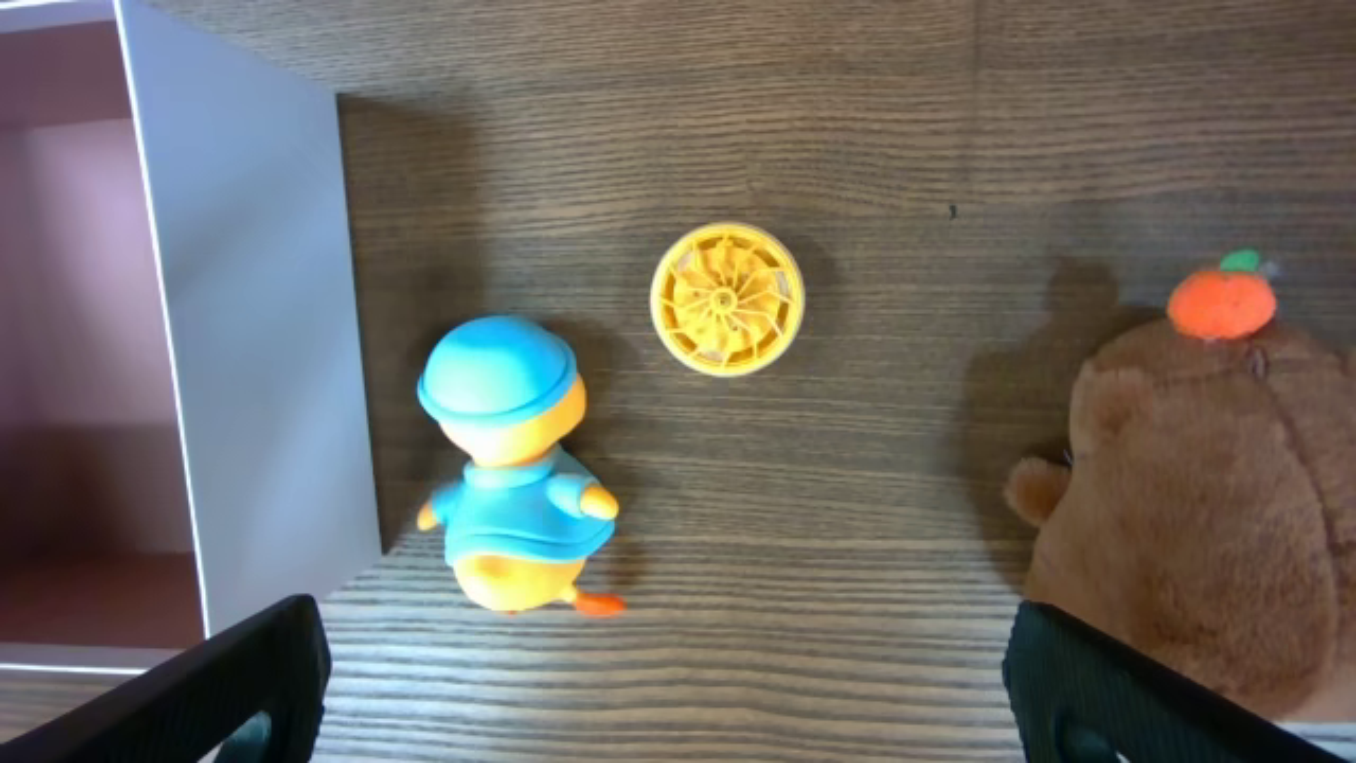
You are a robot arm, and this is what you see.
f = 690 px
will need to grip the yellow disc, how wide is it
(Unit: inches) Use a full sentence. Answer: The width across the yellow disc works out to 2.0 inches.
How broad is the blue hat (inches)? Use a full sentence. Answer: Side to side, the width of the blue hat is about 1.9 inches.
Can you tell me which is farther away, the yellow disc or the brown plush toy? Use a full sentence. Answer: In terms of distance to the camera, between the yellow disc and the brown plush toy the larger belongs to the yellow disc.
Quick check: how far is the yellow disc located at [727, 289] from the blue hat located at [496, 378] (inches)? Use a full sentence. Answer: In the real scene, the yellow disc located at [727, 289] and the blue hat located at [496, 378] are separated by 3.2 inches, point to point.
